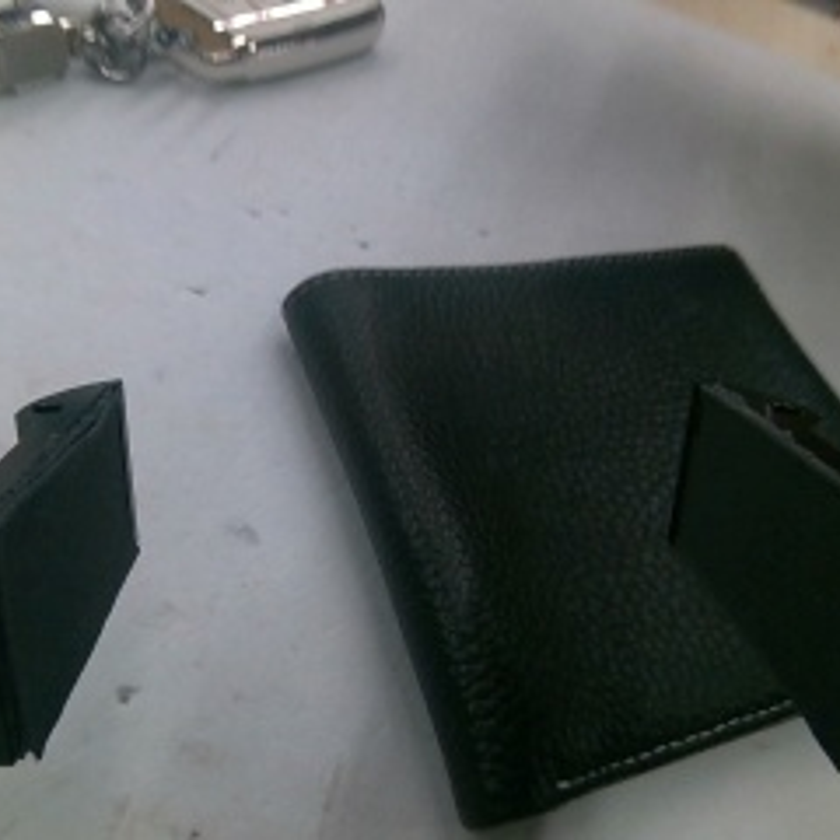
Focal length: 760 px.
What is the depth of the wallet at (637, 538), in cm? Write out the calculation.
Real size ≈ 9.5 cm
Endpoints: (542, 265), (709, 743)
Size in pixels = √((709 − 542)² + (743 − 265)²) = 506 px
Distance = focal length × real size ÷ size in pixels = 760 × 9.5 ÷ 506 = 14.3 cm
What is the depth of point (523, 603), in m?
0.116
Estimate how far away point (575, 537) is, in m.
0.125
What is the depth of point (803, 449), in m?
0.079
